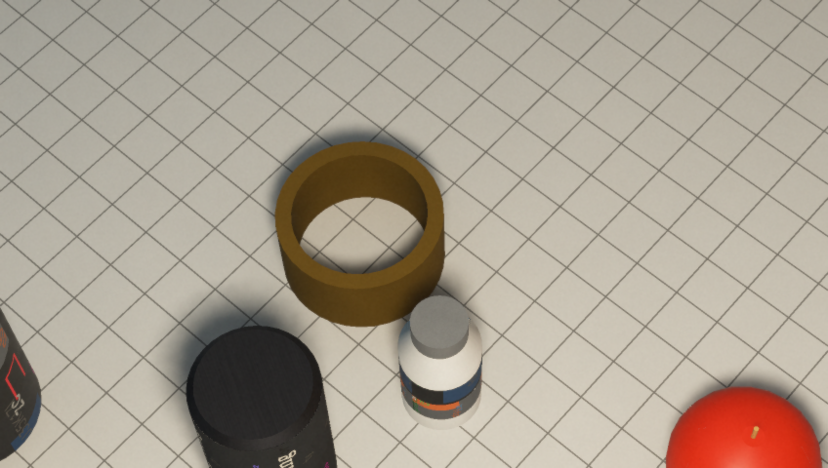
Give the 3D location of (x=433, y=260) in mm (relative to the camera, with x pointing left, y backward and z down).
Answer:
(-11, -973, 15)

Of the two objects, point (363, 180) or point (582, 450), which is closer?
point (582, 450)

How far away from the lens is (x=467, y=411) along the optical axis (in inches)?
37.52

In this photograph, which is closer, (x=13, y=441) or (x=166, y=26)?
(x=13, y=441)

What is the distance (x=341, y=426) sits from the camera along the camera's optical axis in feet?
3.166

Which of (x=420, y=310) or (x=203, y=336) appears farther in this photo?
(x=203, y=336)

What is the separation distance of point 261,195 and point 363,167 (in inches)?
2.81

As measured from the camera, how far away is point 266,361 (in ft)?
2.792

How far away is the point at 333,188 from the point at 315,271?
76mm

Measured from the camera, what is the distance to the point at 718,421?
0.886m

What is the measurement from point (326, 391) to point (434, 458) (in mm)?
72

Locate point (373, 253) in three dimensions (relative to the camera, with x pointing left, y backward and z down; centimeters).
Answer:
(2.3, -101.6, 1.2)

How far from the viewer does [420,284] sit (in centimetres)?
97.7

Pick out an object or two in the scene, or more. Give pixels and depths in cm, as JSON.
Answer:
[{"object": "can", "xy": [260, 402], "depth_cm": 84.1}]

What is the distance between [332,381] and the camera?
0.978 m

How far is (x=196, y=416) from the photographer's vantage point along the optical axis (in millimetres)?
840

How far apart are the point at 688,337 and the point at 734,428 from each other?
0.367ft

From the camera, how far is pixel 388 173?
1004mm
